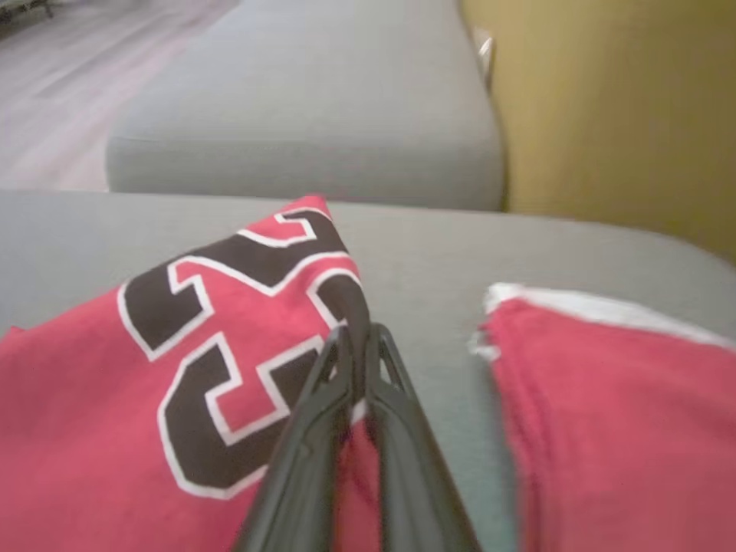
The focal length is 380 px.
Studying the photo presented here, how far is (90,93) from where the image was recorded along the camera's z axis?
143.6 cm

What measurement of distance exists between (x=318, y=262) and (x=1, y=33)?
125.10 inches

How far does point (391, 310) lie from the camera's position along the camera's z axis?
0.237 metres

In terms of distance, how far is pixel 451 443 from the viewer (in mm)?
179

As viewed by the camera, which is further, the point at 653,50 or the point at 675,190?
the point at 675,190

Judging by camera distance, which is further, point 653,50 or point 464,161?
point 464,161

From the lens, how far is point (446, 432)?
182 mm

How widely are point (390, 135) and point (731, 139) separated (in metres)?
0.338

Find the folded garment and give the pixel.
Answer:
(94,398)

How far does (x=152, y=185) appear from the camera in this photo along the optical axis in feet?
1.640

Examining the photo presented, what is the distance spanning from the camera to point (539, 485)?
5.11 inches

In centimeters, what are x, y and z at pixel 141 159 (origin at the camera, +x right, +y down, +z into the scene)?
(-29.6, -15.2, 49.0)

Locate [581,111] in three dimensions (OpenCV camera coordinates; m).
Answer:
(0.214, -0.165, 0.394)

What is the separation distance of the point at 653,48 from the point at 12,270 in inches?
20.83

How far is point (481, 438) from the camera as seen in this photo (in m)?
0.181

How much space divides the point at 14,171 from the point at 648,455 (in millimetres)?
1503

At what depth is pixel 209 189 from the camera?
1.632 feet

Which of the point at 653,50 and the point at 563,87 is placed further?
the point at 563,87
